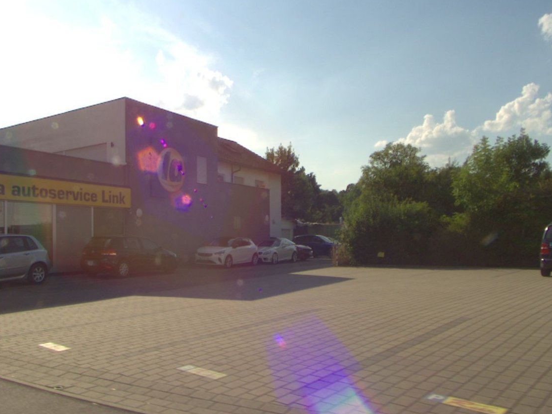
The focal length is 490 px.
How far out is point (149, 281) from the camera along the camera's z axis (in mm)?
15530

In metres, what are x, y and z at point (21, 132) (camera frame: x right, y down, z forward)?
(-12.94, -3.67, 23.66)

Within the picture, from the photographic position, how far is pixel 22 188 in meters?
15.4

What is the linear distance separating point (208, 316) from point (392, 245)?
1574 cm

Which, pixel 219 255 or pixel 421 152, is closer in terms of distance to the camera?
pixel 219 255

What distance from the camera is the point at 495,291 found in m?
12.2

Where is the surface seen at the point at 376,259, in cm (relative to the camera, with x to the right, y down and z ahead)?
(460, 239, 2304)

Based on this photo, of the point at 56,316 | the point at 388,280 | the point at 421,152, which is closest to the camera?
the point at 56,316

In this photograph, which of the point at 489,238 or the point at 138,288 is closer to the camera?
the point at 138,288

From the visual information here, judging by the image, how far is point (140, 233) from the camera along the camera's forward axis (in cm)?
2031

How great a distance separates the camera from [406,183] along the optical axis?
2820 centimetres

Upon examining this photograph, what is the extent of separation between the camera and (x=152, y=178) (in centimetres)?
2099

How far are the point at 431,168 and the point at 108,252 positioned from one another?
70.9ft

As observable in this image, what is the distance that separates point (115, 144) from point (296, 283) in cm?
1005

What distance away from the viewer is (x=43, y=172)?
1639 centimetres

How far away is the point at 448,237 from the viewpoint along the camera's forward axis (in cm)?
2179

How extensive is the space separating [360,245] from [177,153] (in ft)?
31.3

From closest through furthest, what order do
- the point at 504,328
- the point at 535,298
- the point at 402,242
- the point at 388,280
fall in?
1. the point at 504,328
2. the point at 535,298
3. the point at 388,280
4. the point at 402,242

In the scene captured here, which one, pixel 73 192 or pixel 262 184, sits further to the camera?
pixel 262 184

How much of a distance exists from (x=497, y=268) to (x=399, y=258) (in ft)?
12.9

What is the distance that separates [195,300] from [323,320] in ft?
12.9

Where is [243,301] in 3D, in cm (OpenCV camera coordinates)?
(-72, 198, 1039)

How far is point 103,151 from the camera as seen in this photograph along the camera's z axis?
67.7 ft
